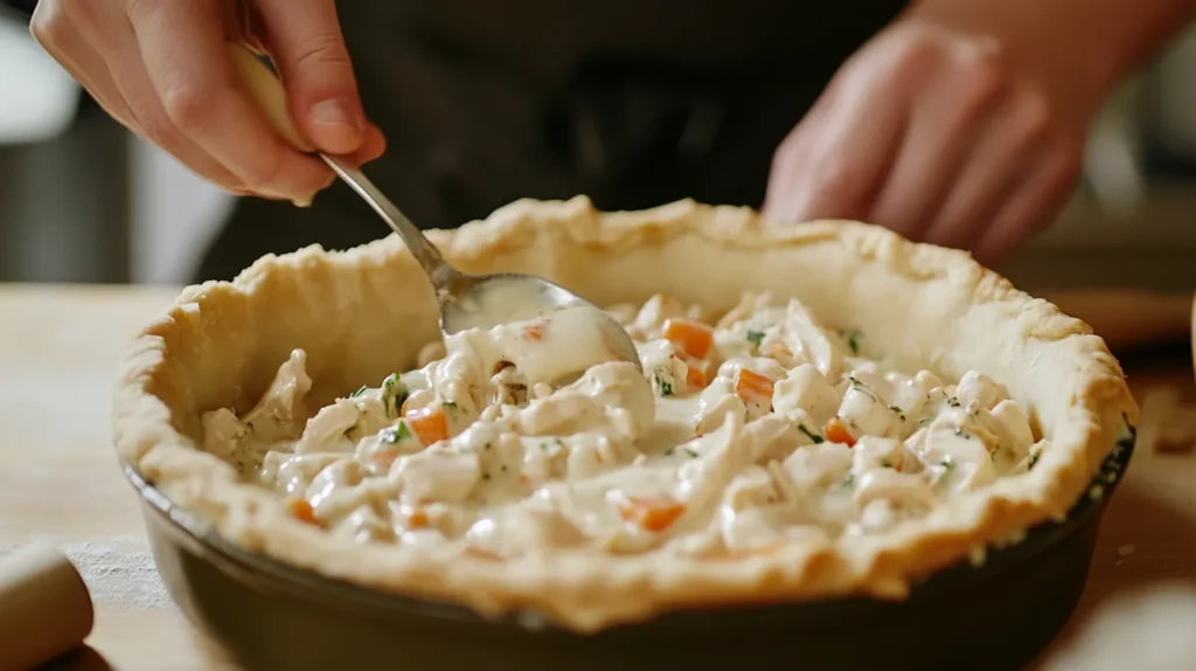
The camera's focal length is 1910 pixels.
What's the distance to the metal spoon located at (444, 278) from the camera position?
~0.49 m
